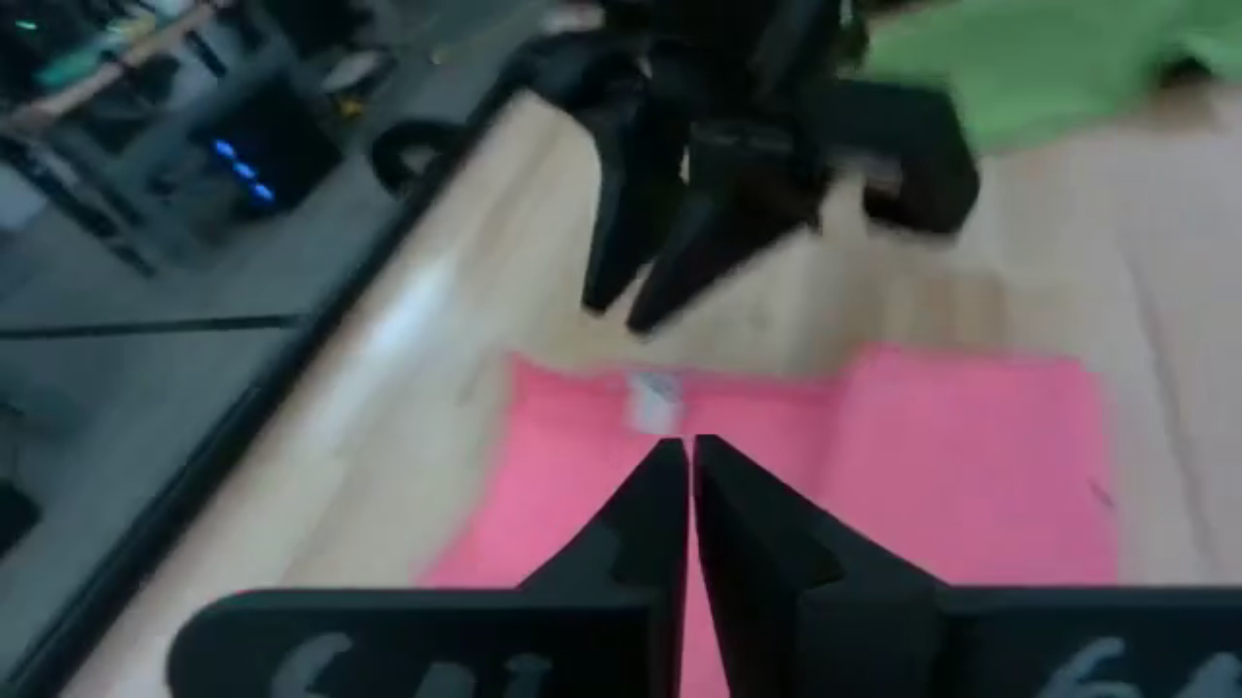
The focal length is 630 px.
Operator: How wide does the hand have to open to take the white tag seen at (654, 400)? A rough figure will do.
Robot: In reality, the white tag seen at (654, 400) is 25 mm wide.
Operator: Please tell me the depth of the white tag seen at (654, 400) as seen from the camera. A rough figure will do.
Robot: The range from the camera to the white tag seen at (654, 400) is 287 mm.
